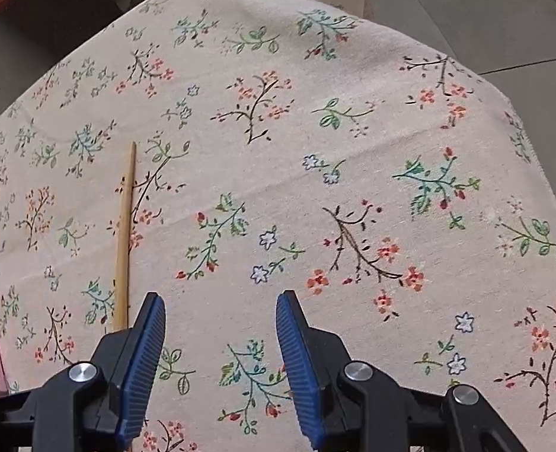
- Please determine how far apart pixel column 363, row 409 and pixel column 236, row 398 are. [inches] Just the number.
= 4.2
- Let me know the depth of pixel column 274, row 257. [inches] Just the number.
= 7.2
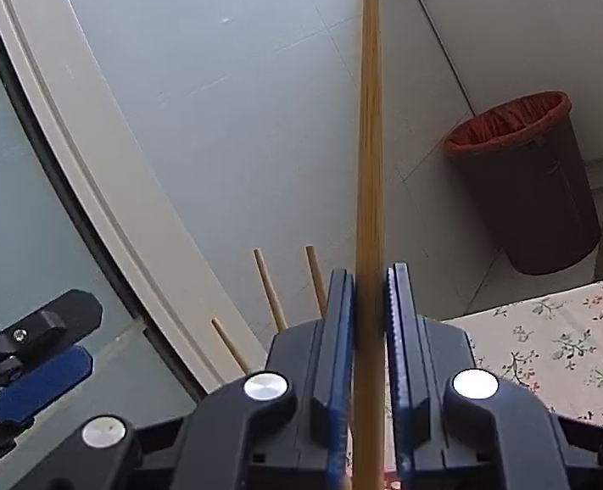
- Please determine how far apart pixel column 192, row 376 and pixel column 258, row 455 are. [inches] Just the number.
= 15.7
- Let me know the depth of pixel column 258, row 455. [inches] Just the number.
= 3.0
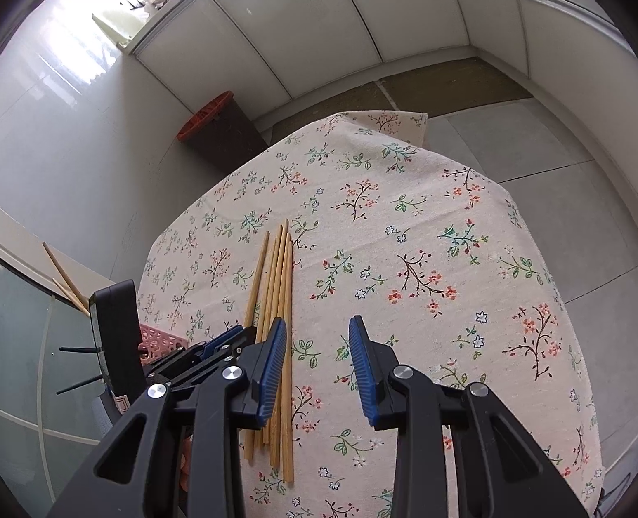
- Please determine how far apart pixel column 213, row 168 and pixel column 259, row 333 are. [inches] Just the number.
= 37.2
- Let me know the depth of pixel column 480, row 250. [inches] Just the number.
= 6.9
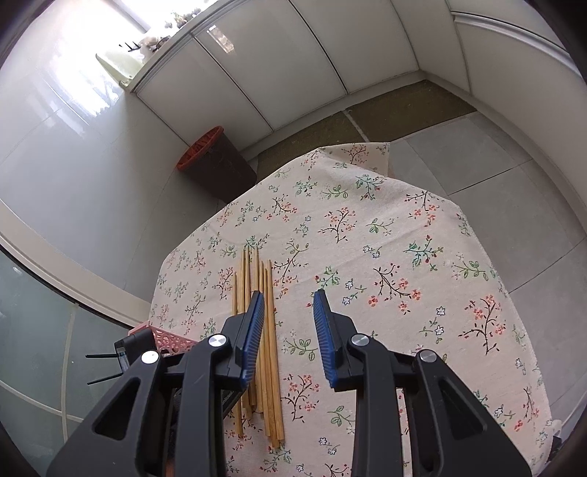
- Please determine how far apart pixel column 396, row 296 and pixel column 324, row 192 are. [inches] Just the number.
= 7.5
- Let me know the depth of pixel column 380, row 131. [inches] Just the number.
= 29.0
